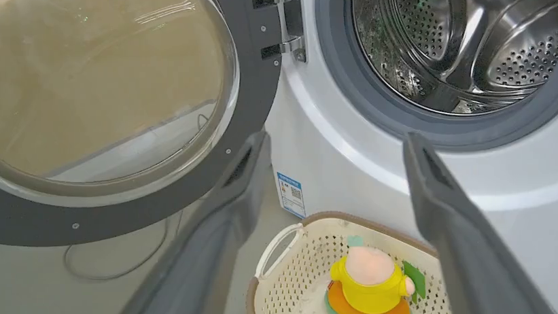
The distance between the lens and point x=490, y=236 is 6.9 cm.
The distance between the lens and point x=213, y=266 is 7.4 cm.
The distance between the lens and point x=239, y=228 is 8.7 cm.
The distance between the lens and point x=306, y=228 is 60.3 cm.
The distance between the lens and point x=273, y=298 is 56.7 cm.
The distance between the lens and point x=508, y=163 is 38.1 cm.
